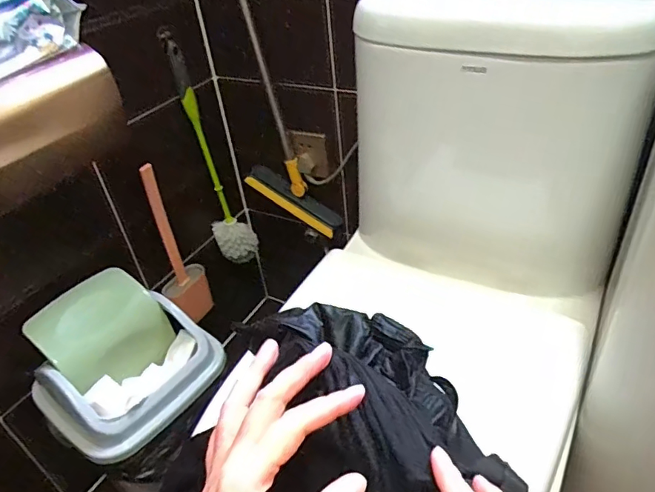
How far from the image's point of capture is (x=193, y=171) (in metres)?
0.921

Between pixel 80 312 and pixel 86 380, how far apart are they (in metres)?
0.097

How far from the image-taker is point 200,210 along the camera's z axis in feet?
3.182

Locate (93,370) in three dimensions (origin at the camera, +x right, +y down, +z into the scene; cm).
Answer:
(-33.3, 17.7, 71.2)

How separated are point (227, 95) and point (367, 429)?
79.0 cm

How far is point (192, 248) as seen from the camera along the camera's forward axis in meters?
0.988

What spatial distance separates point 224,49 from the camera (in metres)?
0.909

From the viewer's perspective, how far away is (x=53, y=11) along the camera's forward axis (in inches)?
21.24

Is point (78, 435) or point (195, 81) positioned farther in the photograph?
point (195, 81)

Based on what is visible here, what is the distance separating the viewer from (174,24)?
808 millimetres

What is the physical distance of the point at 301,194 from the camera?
94.6 cm

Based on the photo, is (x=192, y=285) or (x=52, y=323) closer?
(x=52, y=323)

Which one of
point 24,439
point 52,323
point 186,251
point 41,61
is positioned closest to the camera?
point 41,61

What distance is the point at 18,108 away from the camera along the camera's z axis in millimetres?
544

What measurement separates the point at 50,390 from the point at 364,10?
65.1cm

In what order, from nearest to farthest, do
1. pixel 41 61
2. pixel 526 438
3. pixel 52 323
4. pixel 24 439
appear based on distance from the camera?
1. pixel 526 438
2. pixel 41 61
3. pixel 52 323
4. pixel 24 439

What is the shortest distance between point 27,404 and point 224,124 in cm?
58.4

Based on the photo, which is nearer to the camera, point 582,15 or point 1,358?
point 582,15

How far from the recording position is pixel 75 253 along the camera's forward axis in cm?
75.3

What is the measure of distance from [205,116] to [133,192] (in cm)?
19.8

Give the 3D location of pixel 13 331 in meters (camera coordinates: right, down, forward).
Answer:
(-0.452, 0.123, 0.719)

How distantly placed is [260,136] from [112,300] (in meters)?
0.478

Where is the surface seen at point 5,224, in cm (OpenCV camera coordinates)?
(-39.7, -2.7, 61.5)
